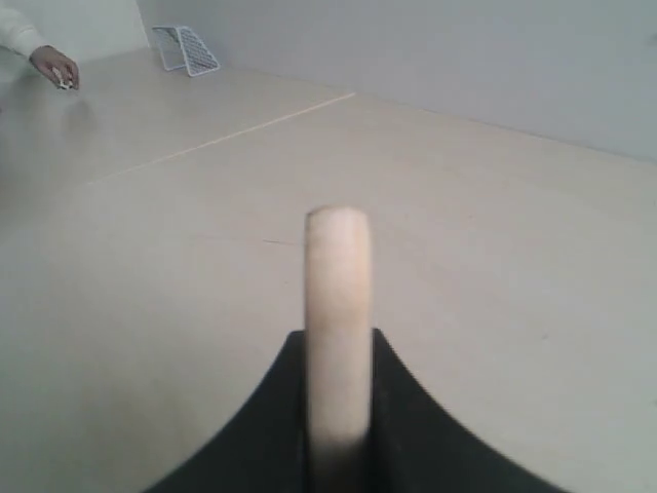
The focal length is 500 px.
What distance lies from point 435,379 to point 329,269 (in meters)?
0.27

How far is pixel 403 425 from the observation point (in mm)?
77

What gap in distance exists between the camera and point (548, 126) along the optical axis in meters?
0.61

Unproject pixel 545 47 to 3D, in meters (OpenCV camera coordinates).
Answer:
(0.249, -0.204, 0.581)

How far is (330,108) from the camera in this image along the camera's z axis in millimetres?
877

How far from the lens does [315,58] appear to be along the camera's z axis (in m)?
1.01

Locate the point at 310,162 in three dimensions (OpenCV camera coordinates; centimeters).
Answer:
(-2.2, -8.6, 67.8)

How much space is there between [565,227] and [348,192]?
0.755 ft

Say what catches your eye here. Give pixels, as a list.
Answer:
- white wire grid [189, 47]

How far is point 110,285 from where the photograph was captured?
0.49m

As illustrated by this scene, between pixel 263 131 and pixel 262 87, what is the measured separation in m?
0.31

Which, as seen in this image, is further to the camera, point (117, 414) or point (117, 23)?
point (117, 23)

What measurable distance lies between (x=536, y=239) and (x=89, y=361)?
0.38 m

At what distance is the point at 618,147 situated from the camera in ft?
1.81

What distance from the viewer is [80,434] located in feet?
1.09

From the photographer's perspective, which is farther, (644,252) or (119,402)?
(644,252)

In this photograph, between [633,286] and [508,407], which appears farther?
[633,286]

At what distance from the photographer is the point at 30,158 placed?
90.8 cm
